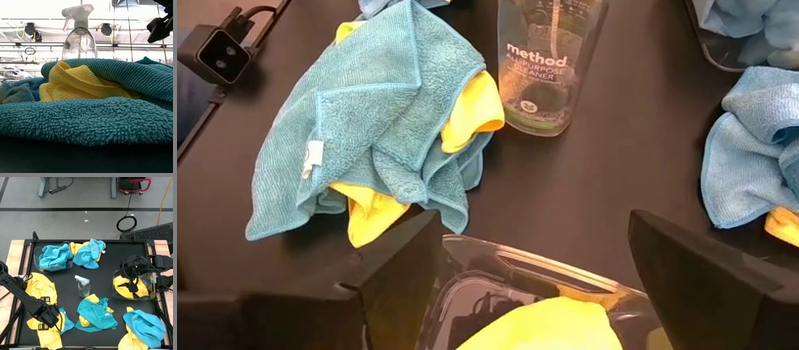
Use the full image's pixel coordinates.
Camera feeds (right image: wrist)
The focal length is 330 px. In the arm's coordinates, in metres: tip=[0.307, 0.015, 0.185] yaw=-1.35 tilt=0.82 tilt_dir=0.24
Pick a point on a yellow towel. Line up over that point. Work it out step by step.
Yellow towel: pixel (550, 324)
Spot straight below the gripper: (522, 292)
Gap right in the picture ≈ 0.017 m
Gap up in the picture ≈ -0.026 m
Picture right, in the arm's axes = (cos(yaw), sin(yaw)) = (cos(-1.35), sin(-1.35)) = (0.219, -0.976)
Picture up, in the arm's axes = (-sin(yaw), cos(yaw)) = (0.976, 0.219)
Move = gap right * picture right + gap up * picture up = 0.017 * (0.219, -0.976) + (-0.026) * (0.976, 0.219) = (-0.022, -0.022) m
Target = tip + move = (0.307, 0.015) + (-0.022, -0.022) = (0.285, -0.007) m
Length of the move = sqrt((-0.022)^2 + (-0.022)^2) = 0.031 m
Lined up to begin with (within 0.02 m)? 0.031 >= 0.02, so no
